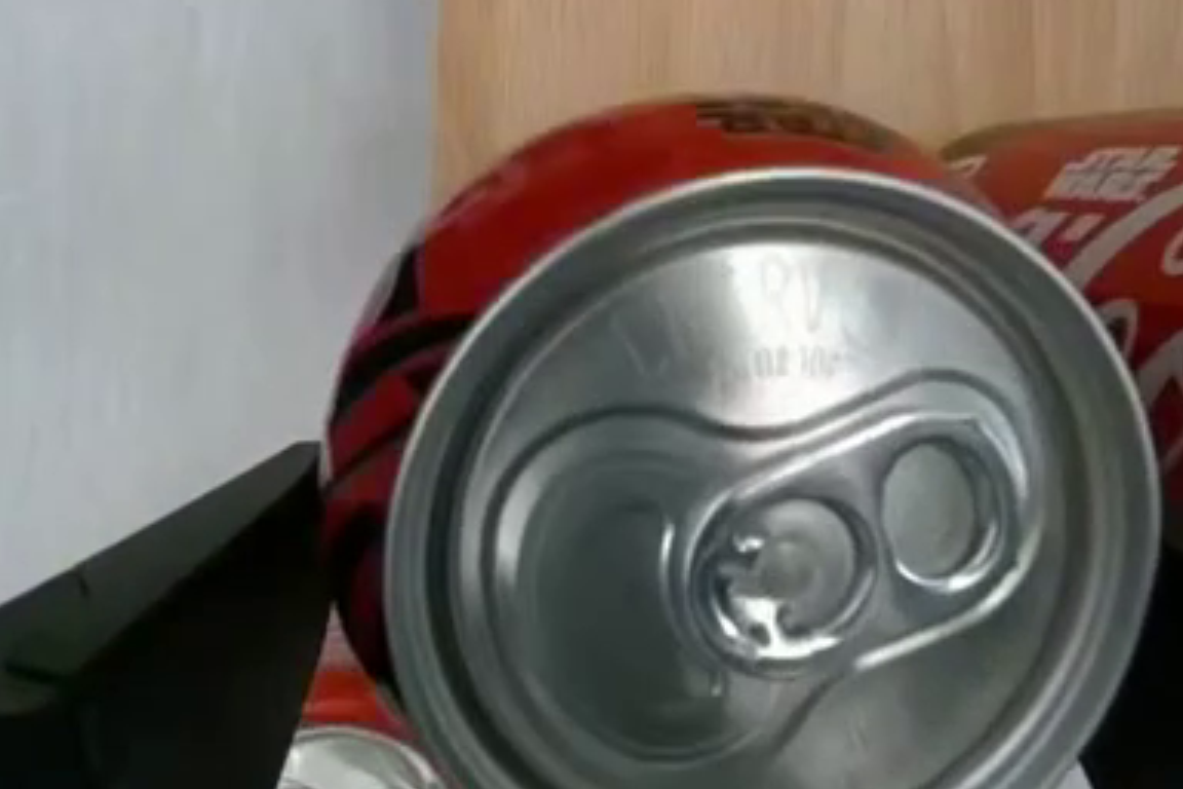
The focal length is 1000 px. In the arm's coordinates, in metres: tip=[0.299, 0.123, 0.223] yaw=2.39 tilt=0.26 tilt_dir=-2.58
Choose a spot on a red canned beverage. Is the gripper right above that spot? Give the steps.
Red canned beverage: at (774, 510)
Spot straight below the gripper: (664, 510)
Error right in the image ≈ 0.002 m
Error up in the image ≈ 0.010 m
Image right, in the arm's axes = (cos(yaw), sin(yaw)) = (cos(2.39), sin(2.39)) = (-0.731, 0.683)
Image up, in the arm's axes = (-sin(yaw), cos(yaw)) = (-0.683, -0.731)
Move = error right · image right + error up · image up = 0.002 · (-0.731, 0.683) + 0.010 · (-0.683, -0.731) = (-0.008, -0.006) m
New position = tip + move = (0.299, 0.123) + (-0.008, -0.006) = (0.291, 0.117) m
Distance to move = √((-0.008)² + (-0.006)²) = 0.010 m
Lined up (within 0.02 m)? 0.010 < 0.02, so yes
